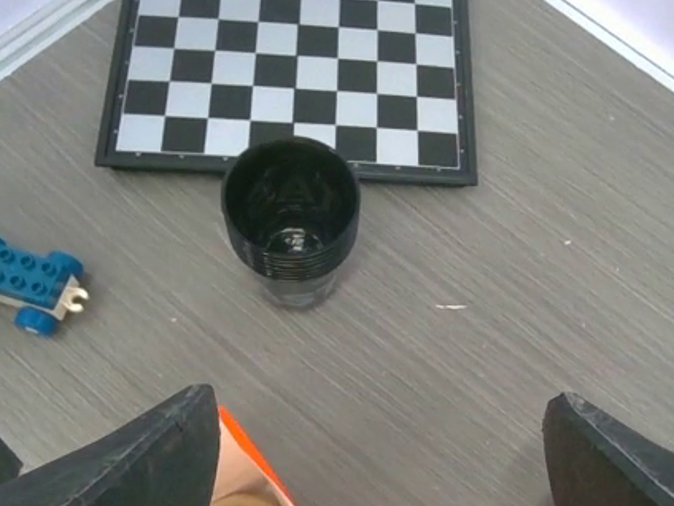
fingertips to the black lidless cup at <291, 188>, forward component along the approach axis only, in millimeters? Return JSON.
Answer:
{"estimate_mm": 312}
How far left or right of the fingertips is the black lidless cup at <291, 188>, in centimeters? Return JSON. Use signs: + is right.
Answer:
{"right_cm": -7.0}
